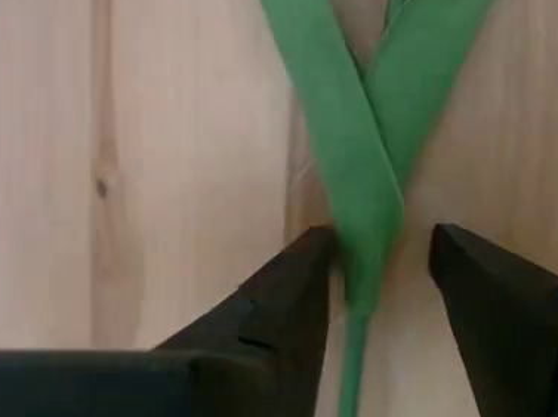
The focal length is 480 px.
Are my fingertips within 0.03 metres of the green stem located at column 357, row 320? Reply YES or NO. YES
